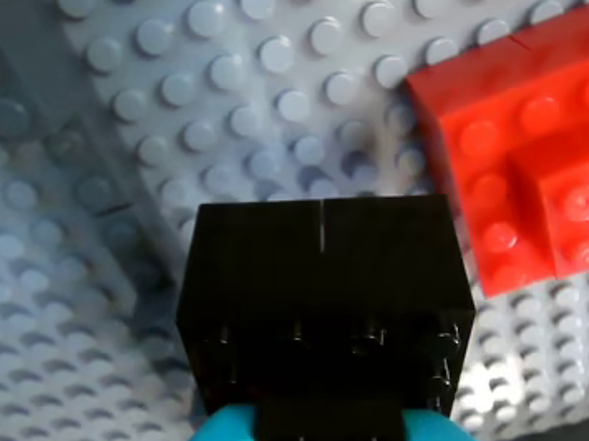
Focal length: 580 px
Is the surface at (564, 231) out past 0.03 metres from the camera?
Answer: yes
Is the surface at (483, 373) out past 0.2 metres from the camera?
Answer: no
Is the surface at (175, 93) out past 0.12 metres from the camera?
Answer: no
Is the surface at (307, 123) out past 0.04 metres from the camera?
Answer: yes
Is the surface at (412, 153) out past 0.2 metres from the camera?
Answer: no
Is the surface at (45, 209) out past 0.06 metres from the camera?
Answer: yes
